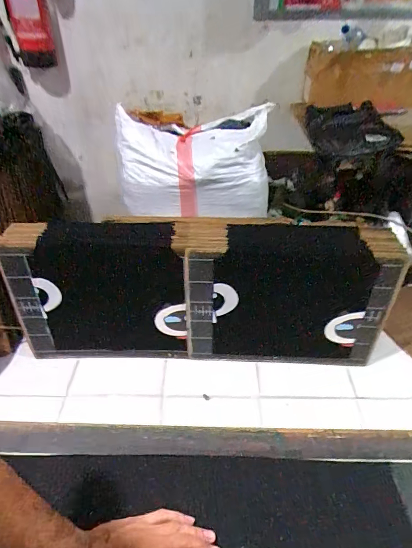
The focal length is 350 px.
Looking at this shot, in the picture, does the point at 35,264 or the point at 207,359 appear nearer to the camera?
the point at 35,264

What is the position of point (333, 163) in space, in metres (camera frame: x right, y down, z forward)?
(0.627, -0.545, 1.726)

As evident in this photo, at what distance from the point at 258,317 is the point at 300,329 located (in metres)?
0.201

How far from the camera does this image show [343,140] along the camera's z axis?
5.487 feet

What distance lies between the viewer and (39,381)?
1.690 meters

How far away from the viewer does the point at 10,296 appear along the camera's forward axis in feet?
4.798

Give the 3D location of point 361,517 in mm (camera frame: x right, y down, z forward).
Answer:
(218, 342, 492)

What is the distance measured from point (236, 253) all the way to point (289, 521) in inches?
36.53

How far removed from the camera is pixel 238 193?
1372 mm

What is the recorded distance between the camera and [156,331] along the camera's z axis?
1559 millimetres

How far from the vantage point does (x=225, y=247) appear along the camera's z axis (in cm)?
127.6

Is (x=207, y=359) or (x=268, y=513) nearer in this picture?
(x=268, y=513)

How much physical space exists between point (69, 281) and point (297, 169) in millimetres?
1367

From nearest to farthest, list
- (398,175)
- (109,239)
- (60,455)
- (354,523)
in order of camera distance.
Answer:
1. (354,523)
2. (60,455)
3. (109,239)
4. (398,175)

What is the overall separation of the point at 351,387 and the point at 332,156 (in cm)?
109.0

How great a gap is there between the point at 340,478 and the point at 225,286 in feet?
3.001

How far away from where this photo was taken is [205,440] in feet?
1.841

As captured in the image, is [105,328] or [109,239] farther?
[105,328]

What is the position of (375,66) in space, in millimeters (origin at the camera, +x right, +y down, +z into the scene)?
(757, -927, 1569)

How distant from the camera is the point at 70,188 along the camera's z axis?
101.10 inches

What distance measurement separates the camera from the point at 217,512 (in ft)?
1.670

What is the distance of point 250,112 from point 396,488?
1.282m

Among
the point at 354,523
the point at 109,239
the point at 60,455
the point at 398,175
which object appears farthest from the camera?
the point at 398,175
